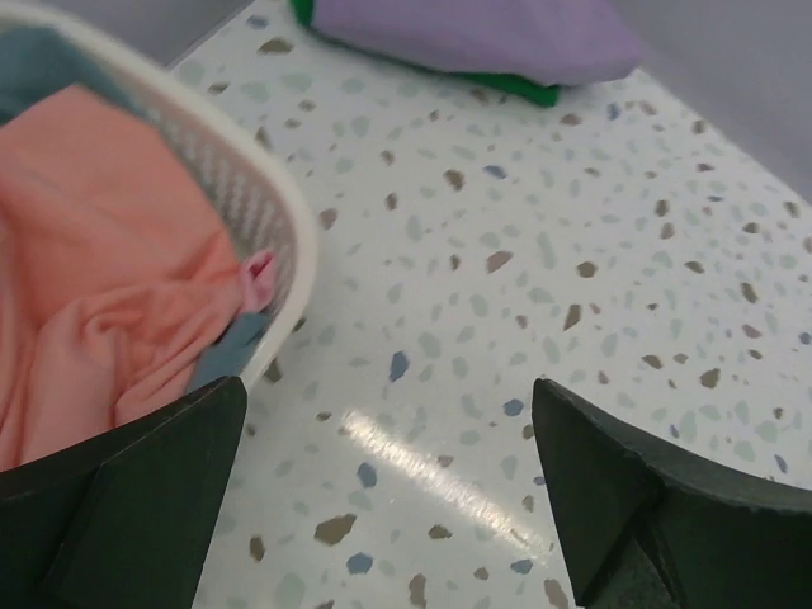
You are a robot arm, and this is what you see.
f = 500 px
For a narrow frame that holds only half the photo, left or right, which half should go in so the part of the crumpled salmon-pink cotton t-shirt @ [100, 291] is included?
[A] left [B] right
A
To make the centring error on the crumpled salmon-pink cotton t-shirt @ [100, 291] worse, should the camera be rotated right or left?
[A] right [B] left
A
